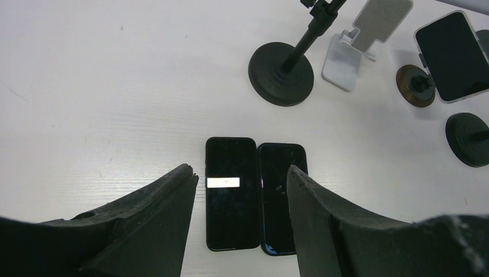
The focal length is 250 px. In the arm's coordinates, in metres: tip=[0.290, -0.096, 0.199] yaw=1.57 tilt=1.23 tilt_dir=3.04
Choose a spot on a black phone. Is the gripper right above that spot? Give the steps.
Black phone: at (279, 155)
Going straight down, the gripper lands at: (204, 199)
Offset right in the image ≈ 0.102 m
Offset up in the image ≈ 0.065 m
Image right, in the arm's axes = (cos(yaw), sin(yaw)) = (cos(1.57), sin(1.57)) = (0.001, 1.000)
Image up, in the arm's axes = (-sin(yaw), cos(yaw)) = (-1.000, 0.001)
Move = offset right × image right + offset up × image up = 0.102 × (0.001, 1.000) + 0.065 × (-1.000, 0.001) = (-0.065, 0.102) m
Target = tip + move = (0.290, -0.096) + (-0.065, 0.102) = (0.225, 0.006) m
Length of the move = √((-0.065)² + 0.102²) = 0.121 m
Lined up (within 0.02 m)? 0.121 ≥ 0.02, so no
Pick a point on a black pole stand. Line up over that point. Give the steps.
Black pole stand: at (281, 73)
Going straight down, the gripper lands at: (204, 199)
Offset right in the image ≈ 0.105 m
Offset up in the image ≈ 0.195 m
Image right, in the arm's axes = (cos(yaw), sin(yaw)) = (cos(1.57), sin(1.57)) = (0.001, 1.000)
Image up, in the arm's axes = (-sin(yaw), cos(yaw)) = (-1.000, 0.001)
Move = offset right × image right + offset up × image up = 0.105 × (0.001, 1.000) + 0.195 × (-1.000, 0.001) = (-0.195, 0.105) m
Target = tip + move = (0.290, -0.096) + (-0.195, 0.105) = (0.095, 0.009) m
Length of the move = √((-0.195)² + 0.105²) = 0.221 m
Lined up before moving (within 0.02 m)? 0.221 ≥ 0.02, so no
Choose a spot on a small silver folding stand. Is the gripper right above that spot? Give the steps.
Small silver folding stand: at (382, 14)
Going straight down, the gripper lands at: (204, 199)
Offset right in the image ≈ 0.245 m
Offset up in the image ≈ 0.278 m
Image right, in the arm's axes = (cos(yaw), sin(yaw)) = (cos(1.57), sin(1.57)) = (0.001, 1.000)
Image up, in the arm's axes = (-sin(yaw), cos(yaw)) = (-1.000, 0.001)
Move = offset right × image right + offset up × image up = 0.245 × (0.001, 1.000) + 0.278 × (-1.000, 0.001) = (-0.278, 0.245) m
Target = tip + move = (0.290, -0.096) + (-0.278, 0.245) = (0.012, 0.149) m
Length of the move = √((-0.278)² + 0.245²) = 0.371 m
Lined up (within 0.02 m)? 0.371 ≥ 0.02, so no
